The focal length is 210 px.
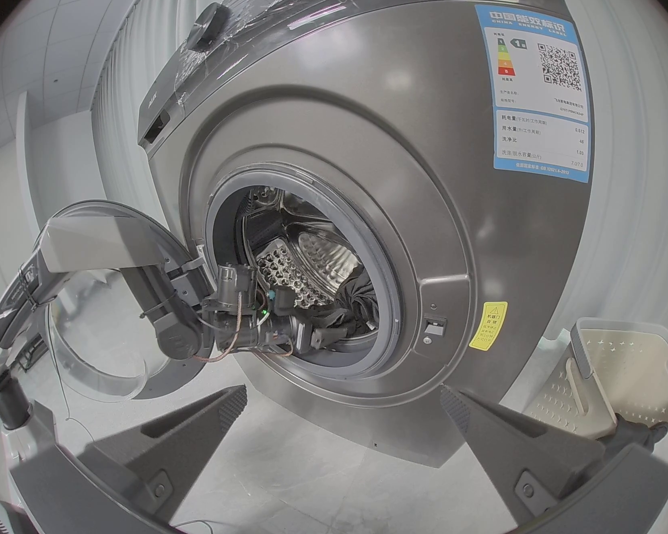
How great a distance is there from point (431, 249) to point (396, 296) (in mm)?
54

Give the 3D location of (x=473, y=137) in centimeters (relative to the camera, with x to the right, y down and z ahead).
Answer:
(8.3, -8.0, 10.1)

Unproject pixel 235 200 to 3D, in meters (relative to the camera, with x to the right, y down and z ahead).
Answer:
(-0.138, -0.095, 0.275)

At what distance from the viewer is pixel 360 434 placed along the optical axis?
1.266 ft

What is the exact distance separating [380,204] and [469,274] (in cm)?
8.8

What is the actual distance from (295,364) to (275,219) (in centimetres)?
39.3

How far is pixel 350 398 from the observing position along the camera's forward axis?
32.1cm

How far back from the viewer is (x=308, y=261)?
63.8cm

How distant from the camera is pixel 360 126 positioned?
0.135 meters

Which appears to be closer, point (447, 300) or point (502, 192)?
point (502, 192)

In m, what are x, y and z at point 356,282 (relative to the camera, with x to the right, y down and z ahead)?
(0.054, 0.036, 0.489)

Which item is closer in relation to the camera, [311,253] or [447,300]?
[447,300]

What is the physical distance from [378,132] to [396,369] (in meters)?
0.249

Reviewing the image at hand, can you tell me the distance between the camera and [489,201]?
113mm

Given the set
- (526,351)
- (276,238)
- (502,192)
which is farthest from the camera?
(276,238)

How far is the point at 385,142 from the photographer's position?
0.133 meters

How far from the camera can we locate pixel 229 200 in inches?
10.27

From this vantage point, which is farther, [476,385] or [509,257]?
[476,385]

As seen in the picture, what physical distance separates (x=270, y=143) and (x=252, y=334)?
239 mm

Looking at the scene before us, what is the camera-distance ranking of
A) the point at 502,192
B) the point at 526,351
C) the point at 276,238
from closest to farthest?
1. the point at 502,192
2. the point at 526,351
3. the point at 276,238

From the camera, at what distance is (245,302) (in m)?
0.264

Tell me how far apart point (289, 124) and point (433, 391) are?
322 millimetres

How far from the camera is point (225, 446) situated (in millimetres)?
443
